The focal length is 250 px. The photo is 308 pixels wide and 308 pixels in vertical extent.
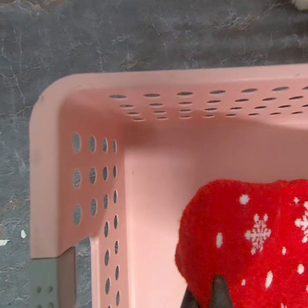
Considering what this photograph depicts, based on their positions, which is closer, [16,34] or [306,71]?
[306,71]

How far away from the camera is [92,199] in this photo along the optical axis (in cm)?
13.4

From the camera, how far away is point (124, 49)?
0.187 metres

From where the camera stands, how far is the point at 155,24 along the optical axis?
0.184m

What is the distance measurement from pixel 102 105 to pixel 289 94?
92 millimetres

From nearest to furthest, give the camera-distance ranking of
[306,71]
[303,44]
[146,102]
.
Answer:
[306,71]
[146,102]
[303,44]

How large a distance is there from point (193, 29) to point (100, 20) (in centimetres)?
6.7

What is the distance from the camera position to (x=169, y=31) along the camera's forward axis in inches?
7.17

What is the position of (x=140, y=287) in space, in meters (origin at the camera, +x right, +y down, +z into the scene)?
(-0.008, 0.087, 0.178)

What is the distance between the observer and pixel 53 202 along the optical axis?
10.3cm

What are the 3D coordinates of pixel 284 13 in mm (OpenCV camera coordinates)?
(98, -99, 169)

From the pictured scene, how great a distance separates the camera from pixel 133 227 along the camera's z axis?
0.589 feet

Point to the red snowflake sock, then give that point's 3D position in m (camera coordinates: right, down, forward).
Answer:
(293,249), at (0.068, 0.044, 0.110)

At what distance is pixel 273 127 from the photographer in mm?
166

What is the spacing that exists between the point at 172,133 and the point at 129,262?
9.0 centimetres

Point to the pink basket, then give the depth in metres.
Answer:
(68, 158), 0.111 metres

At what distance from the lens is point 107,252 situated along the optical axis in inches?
5.89

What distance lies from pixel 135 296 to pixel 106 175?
87 millimetres

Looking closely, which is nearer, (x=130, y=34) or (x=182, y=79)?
(x=182, y=79)
